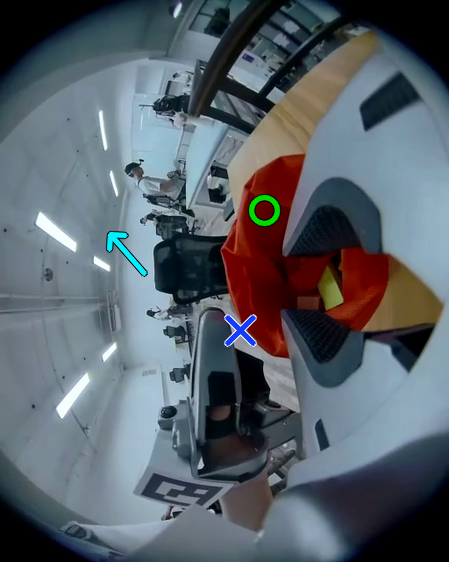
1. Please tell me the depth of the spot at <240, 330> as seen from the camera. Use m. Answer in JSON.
{"answer_m": 2.01}
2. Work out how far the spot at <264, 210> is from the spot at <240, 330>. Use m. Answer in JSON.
{"answer_m": 2.06}
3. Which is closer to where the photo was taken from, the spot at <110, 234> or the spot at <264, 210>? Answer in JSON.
{"answer": "spot at <264, 210>"}
